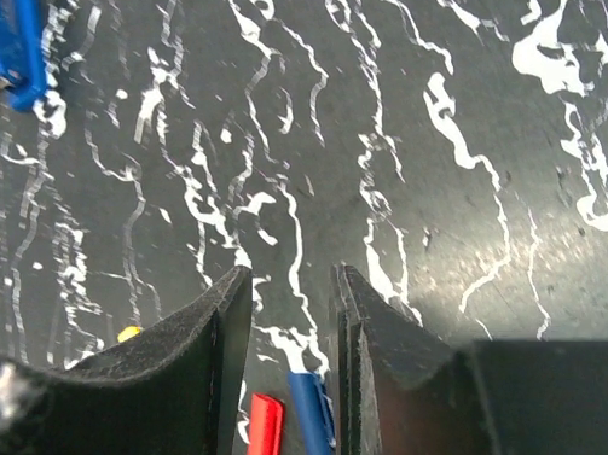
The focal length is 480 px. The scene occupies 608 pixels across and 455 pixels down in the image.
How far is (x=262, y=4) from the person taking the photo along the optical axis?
0.288 metres

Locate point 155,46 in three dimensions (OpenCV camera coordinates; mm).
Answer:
(-98, -120, 313)

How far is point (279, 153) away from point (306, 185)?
25 mm

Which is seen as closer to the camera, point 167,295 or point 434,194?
point 434,194

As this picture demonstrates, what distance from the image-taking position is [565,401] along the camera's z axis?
0.032m

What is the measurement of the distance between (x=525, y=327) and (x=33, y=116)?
1.134 ft

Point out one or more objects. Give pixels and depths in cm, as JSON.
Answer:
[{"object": "red cap", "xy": [264, 439], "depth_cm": 22.8}]

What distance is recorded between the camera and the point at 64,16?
13.83 inches

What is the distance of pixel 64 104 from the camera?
333 millimetres

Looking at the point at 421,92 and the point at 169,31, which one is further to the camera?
the point at 169,31

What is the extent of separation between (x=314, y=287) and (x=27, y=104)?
256mm

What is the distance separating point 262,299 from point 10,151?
231 mm

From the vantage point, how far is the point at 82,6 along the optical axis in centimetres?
34.6

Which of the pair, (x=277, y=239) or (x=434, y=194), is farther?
(x=277, y=239)

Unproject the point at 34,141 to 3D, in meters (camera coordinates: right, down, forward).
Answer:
(-0.191, -0.061, 0.337)

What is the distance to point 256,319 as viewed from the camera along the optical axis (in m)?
0.251

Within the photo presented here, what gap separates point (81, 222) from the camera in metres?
0.307

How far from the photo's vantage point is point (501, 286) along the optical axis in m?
0.212
